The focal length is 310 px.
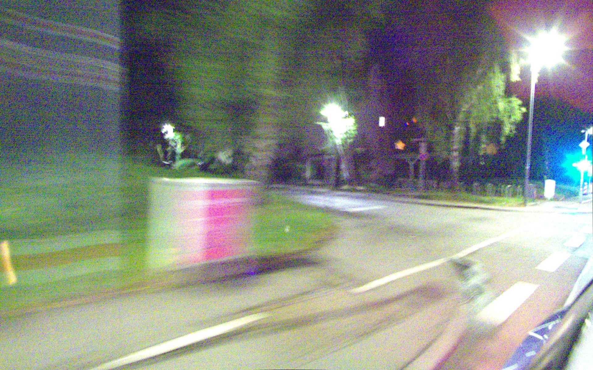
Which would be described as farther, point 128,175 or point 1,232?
point 128,175

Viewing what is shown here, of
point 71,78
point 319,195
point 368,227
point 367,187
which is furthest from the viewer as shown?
point 367,187

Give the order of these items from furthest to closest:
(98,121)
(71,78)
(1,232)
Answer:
(98,121), (1,232), (71,78)

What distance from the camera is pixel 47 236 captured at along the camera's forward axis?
4422 millimetres

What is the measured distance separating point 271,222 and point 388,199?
12.4 metres

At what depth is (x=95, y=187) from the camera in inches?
232

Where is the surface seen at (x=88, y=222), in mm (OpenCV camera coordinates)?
(-3438, 663, 5169)

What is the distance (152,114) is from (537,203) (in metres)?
19.9

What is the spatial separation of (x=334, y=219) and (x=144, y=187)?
4558 millimetres

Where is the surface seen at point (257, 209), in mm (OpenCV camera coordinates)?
(-867, 662, 7473)

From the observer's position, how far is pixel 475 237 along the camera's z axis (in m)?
7.62

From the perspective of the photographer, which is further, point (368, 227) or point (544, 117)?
point (544, 117)

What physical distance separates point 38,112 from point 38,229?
771cm

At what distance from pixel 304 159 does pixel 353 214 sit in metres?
25.5

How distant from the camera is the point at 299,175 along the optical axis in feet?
119

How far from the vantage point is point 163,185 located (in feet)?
26.4

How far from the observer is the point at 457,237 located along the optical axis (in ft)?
25.4

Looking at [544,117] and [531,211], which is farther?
[544,117]

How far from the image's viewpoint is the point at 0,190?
16.3 feet

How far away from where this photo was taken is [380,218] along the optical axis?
31.7 feet

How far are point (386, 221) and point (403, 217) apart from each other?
2031 mm

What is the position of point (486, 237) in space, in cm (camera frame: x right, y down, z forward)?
(489, 136, 774)

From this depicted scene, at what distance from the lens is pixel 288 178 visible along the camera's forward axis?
33.8 meters
